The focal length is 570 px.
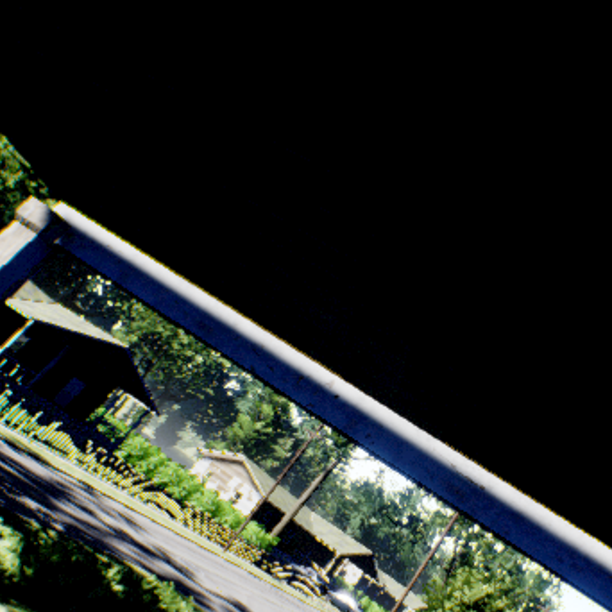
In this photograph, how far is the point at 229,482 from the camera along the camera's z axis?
5897 cm

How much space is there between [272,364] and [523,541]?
202 cm

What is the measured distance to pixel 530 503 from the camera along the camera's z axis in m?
3.15

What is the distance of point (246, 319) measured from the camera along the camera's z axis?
4.25 metres

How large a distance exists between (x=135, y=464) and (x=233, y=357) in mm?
49422

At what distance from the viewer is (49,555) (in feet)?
34.4

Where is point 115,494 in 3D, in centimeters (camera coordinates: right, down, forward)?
(-864, 900, 2725)

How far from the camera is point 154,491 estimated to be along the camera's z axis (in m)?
31.9

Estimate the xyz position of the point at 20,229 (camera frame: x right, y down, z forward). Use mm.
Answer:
(-2060, -476, 4903)

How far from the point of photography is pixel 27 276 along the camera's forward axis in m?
4.93

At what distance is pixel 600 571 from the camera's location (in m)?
2.86

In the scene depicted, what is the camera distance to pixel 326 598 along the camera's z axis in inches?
2062

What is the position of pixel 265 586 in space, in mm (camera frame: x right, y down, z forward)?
(-2414, 16726, 32389)

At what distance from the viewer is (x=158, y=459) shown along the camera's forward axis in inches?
1929

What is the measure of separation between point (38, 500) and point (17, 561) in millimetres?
7974

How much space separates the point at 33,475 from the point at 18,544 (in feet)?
36.0
